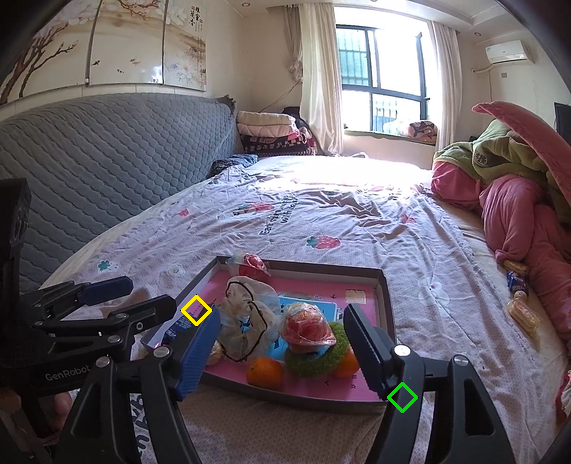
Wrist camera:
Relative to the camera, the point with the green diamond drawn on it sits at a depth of 5.2 centimetres.
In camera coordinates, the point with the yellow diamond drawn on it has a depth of 31.9 centimetres.
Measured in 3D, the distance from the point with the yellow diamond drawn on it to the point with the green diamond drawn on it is 32.4 centimetres.
